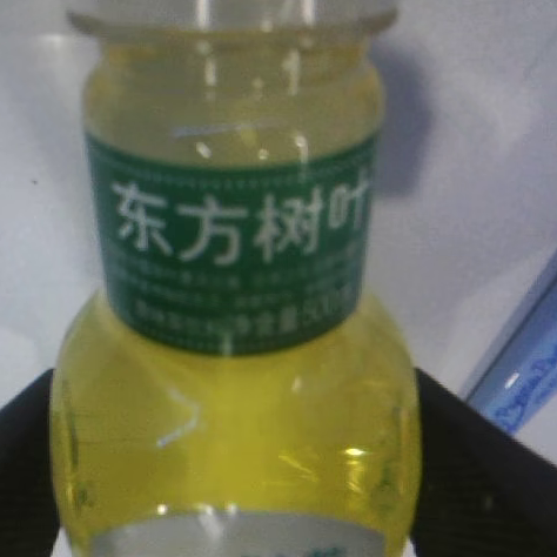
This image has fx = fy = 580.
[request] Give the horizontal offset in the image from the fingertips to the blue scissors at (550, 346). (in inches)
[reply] Should be 2.9 inches to the right.
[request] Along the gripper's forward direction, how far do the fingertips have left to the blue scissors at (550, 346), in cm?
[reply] Around 1.8 centimetres to go.
